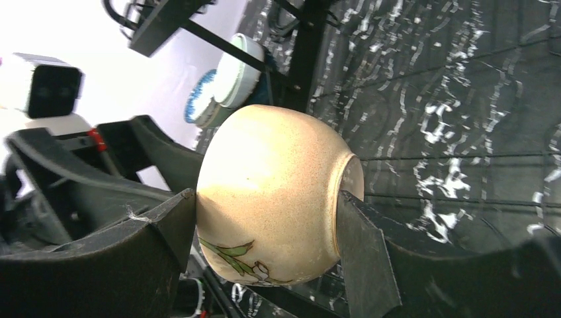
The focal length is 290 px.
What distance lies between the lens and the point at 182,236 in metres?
0.123

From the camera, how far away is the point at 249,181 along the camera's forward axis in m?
0.134

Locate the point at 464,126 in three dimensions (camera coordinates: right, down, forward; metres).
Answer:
(0.169, -0.032, 0.262)

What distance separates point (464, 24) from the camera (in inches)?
11.26

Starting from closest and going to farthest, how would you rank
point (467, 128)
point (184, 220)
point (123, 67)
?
point (184, 220) < point (467, 128) < point (123, 67)

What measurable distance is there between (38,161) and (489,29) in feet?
1.235

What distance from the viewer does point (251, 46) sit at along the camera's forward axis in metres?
0.431

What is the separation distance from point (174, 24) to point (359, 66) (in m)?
0.258

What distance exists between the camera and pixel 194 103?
607mm

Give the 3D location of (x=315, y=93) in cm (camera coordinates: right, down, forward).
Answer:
(5.1, -10.4, 43.2)

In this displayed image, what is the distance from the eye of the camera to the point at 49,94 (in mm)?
215

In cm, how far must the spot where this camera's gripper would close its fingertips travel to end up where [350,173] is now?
4.6

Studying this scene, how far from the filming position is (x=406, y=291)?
6.8 cm

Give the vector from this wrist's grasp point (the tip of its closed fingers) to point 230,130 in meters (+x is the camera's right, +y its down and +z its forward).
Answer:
(-0.019, -0.034, 0.003)

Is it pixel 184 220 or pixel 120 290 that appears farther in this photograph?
pixel 184 220

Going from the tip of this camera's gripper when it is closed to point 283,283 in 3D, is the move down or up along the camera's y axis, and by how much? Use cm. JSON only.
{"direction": "down", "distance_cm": 4.4}

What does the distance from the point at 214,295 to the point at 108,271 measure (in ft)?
1.536

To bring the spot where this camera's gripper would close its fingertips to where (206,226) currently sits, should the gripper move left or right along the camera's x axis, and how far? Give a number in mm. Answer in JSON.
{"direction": "left", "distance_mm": 29}

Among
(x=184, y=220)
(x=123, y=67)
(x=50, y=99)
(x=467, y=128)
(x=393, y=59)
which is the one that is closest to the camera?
(x=184, y=220)

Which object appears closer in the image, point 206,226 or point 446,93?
point 206,226

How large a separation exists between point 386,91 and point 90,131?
303mm

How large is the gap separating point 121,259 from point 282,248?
7.6cm

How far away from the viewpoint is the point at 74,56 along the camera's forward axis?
1.829 ft

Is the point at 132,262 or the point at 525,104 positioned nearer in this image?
the point at 132,262

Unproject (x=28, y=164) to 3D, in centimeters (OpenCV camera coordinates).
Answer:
(-15.1, 0.2, 16.9)

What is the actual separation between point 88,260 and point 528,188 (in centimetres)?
27.7

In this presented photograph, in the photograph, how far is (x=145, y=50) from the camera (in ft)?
0.738
